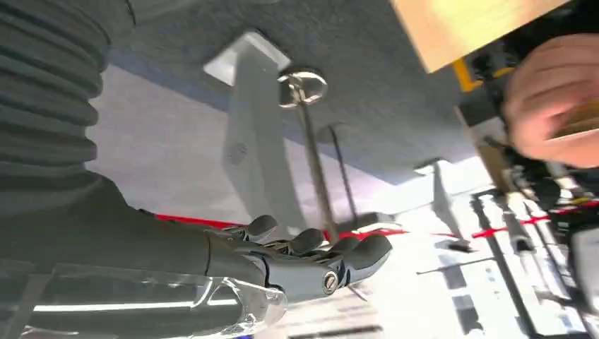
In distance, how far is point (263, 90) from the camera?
4.241 ft

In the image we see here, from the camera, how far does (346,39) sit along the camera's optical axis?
1458mm

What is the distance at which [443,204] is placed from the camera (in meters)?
3.18

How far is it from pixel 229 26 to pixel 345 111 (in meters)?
1.03

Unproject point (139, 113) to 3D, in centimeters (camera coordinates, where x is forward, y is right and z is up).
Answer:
(159.9, -84.5, 30.7)

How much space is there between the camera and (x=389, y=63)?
1.69 meters

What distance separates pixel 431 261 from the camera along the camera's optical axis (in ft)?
17.21

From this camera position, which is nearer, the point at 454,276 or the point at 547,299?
the point at 547,299

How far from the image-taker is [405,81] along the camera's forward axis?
1.88 metres

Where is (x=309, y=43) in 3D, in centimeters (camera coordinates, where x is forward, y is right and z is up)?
(143.2, 4.5, 60.2)

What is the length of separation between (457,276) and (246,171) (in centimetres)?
501.1

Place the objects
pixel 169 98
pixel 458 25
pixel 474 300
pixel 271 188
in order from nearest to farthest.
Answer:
1. pixel 458 25
2. pixel 271 188
3. pixel 169 98
4. pixel 474 300

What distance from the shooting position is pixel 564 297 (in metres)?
1.40

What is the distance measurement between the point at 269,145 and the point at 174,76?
61.8 centimetres

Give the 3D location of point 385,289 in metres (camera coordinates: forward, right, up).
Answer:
(4.742, 1.325, -1.833)

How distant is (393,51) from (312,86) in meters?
0.47

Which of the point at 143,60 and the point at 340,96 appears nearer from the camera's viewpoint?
the point at 143,60

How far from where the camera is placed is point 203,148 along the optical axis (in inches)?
81.43

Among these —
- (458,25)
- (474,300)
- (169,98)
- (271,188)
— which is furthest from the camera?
(474,300)

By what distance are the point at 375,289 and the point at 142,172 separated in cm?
383.4

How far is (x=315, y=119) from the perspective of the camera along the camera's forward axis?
81.23 inches

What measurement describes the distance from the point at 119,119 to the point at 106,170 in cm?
62.0

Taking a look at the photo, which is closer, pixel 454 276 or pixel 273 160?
pixel 273 160
